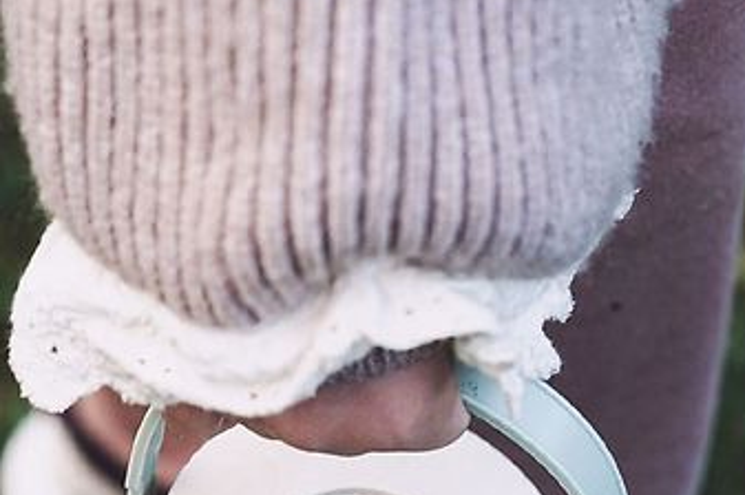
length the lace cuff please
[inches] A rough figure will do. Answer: 5
